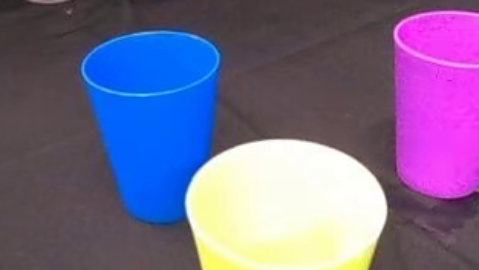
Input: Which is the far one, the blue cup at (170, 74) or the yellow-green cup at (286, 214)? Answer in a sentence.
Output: In this photo, of the blue cup at (170, 74) and the yellow-green cup at (286, 214), the more distant one is the blue cup.
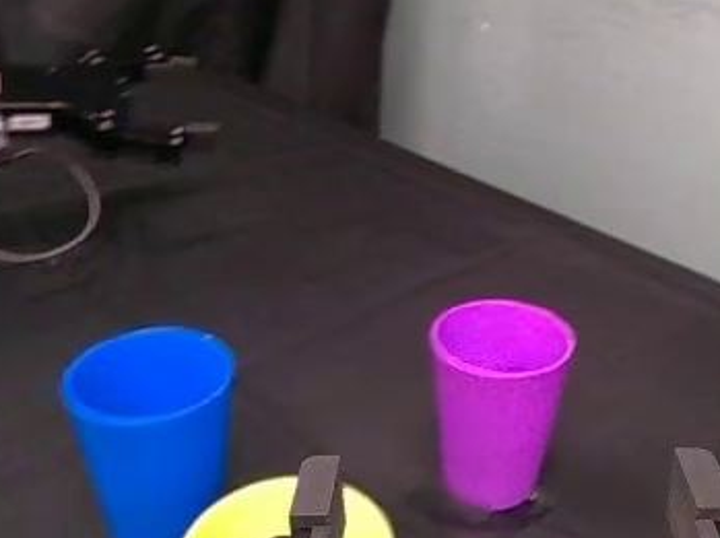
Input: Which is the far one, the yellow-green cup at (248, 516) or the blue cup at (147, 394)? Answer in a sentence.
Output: In this photo, of the yellow-green cup at (248, 516) and the blue cup at (147, 394), the more distant one is the blue cup.
